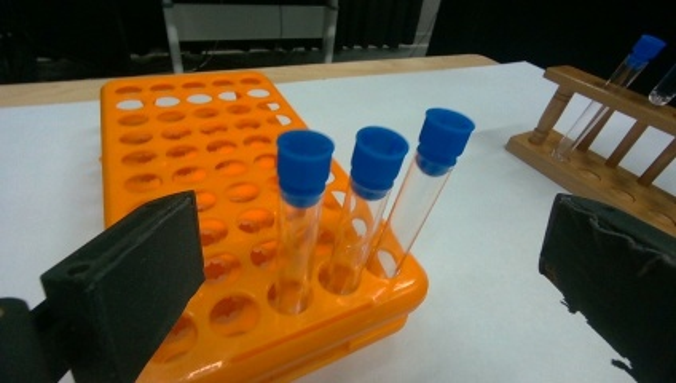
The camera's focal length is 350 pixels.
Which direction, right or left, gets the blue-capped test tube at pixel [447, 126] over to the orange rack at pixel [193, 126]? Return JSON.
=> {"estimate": "left"}
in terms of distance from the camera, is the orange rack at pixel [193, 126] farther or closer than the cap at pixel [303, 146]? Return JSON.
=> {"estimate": "farther"}
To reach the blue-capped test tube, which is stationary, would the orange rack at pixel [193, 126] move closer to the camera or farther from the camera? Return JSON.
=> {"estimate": "closer"}
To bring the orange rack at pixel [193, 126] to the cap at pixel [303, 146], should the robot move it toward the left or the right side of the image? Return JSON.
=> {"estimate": "right"}
